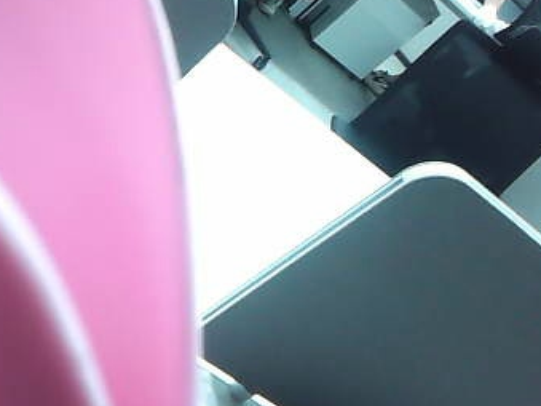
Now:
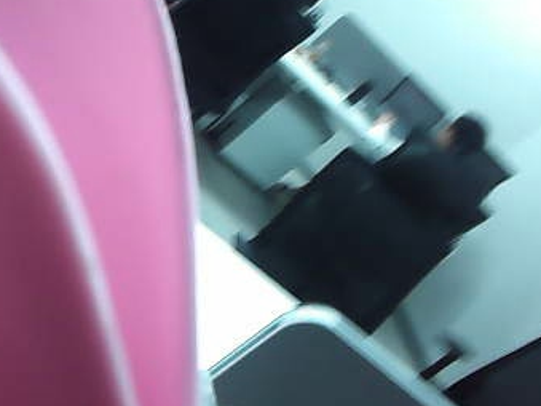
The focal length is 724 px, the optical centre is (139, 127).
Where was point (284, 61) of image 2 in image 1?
out of view
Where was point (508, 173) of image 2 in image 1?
out of view
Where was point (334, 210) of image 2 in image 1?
[440, 89]
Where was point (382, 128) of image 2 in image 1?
[492, 8]
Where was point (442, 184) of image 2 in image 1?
out of view
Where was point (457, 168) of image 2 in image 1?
out of view
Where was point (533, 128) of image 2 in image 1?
out of view
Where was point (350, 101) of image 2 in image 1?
out of view
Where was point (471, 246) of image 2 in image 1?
out of view
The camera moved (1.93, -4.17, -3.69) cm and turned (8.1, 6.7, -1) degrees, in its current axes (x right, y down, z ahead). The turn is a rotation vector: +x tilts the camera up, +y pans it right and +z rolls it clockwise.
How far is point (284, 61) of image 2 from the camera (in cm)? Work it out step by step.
In image 1: out of view, so can't triangulate
Depth ≈ 389.3 cm
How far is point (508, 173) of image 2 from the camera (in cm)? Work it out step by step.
In image 1: out of view, so can't triangulate
Depth ≈ 344.4 cm
